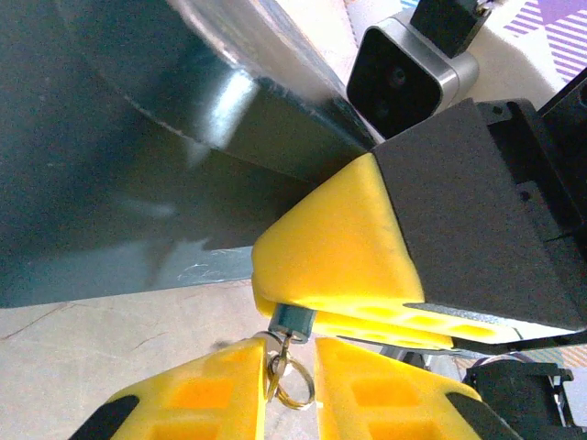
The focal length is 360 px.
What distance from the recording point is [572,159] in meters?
0.09

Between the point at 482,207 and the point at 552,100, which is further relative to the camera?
the point at 552,100

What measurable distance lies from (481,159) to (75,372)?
6.01 inches

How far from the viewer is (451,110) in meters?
0.09

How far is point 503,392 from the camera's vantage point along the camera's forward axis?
12.24 inches

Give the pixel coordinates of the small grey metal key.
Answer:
(285, 347)

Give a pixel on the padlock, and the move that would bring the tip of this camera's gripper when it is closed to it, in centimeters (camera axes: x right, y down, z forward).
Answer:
(293, 322), offset (0.0, -1.1, -0.6)

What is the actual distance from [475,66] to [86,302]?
175 millimetres

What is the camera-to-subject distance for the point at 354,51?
0.57 m

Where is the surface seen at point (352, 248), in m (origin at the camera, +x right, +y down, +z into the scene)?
(0.014, 0.006, 0.076)

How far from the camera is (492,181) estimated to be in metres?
0.08

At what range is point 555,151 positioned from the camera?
3.77 inches

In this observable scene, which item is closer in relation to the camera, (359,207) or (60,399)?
(359,207)

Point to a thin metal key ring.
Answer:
(293,390)

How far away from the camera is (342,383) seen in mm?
68

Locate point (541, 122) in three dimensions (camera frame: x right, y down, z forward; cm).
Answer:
(7.0, -2.7, 9.8)

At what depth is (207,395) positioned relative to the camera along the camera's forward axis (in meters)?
0.07

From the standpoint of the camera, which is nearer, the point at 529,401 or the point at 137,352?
the point at 137,352

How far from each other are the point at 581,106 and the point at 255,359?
0.10 metres

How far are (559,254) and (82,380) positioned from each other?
16.1 centimetres
